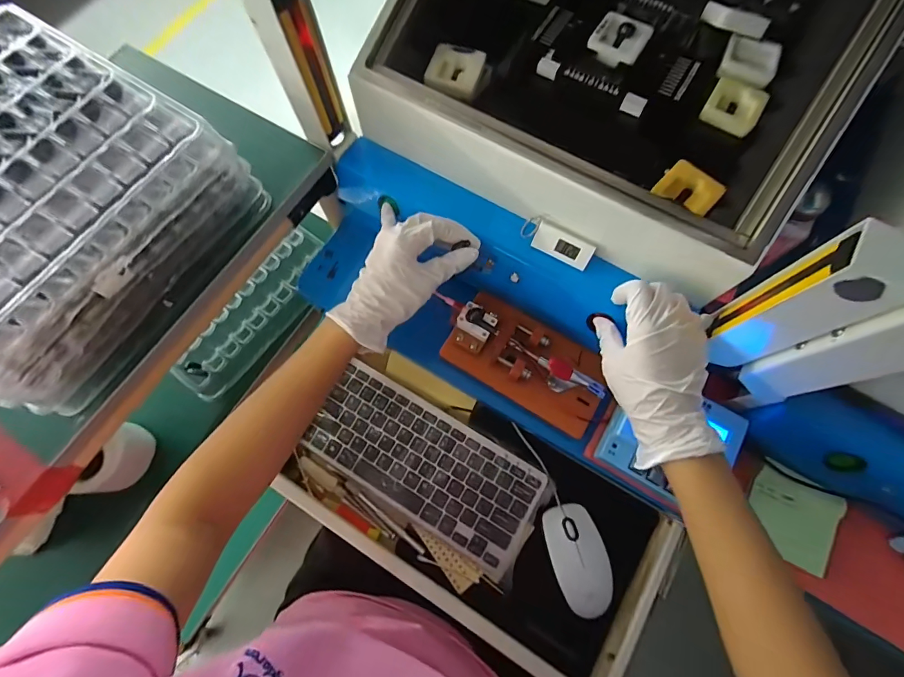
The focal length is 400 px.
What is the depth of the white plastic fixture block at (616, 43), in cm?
39.6
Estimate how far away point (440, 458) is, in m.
0.46
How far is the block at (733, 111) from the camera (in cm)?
39.0
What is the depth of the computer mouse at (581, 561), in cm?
42.0
